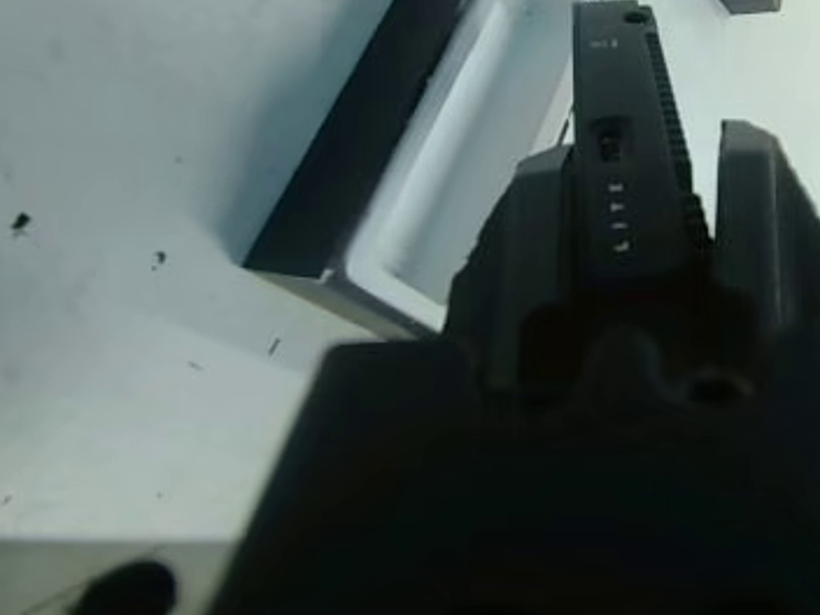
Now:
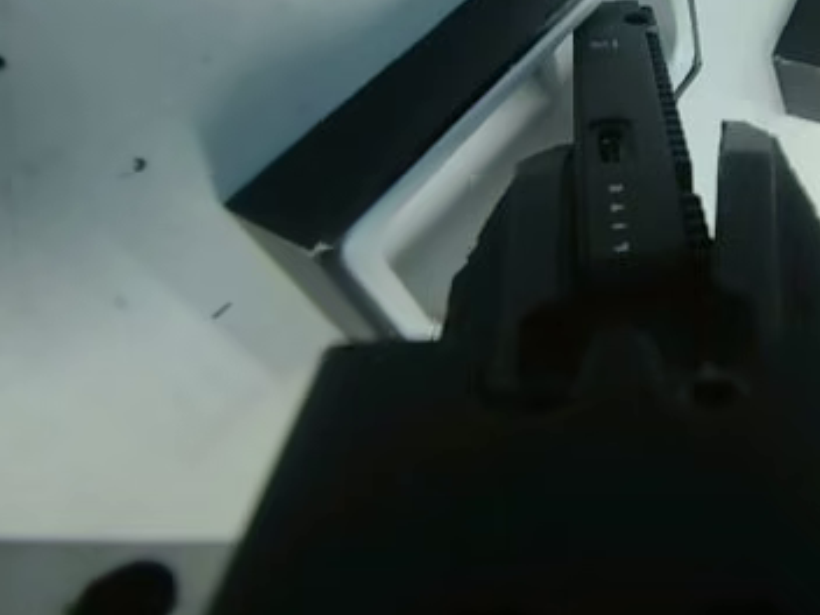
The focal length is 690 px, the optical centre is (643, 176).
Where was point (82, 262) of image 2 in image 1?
[149, 344]
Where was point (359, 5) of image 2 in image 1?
[285, 70]
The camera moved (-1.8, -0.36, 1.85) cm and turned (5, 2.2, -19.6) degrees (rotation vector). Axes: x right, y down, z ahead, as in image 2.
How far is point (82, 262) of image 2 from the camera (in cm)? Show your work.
In image 1: (149, 344)
Lens distortion: small
Without the rotation = (149, 344) rotated by (-5, -2.2, 19.6) degrees = (61, 224)
Shift in y = 224 - 262 = -38 px
Pixels from centre = 224 - 176 = 48 px
Depth = (focal length · move down - pixels from centre · move ahead) / shift = (690 · (-0.36) - 48 · 1.85) / (-38) = (-248.4 - 88.8) / (-38) = -337.2 / (-38) = 8.9 cm
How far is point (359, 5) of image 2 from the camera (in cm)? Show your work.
In image 1: (285, 70)
Lens distortion: small
Without the rotation = (285, 70) rotated by (-5, -2.2, 19.6) degrees = (304, 10)
Shift in x = 304 - 359 = -55 px
Pixels from centre = 304 - 643 = -339 px
Depth = (focal length · move right - pixels from centre · move ahead) / shift = (690 · (-1.8) - (-339) · 1.85) / (-55) = (-1242 - (-627.15)) / (-55) = -614.85 / (-55) = 11.2 cm
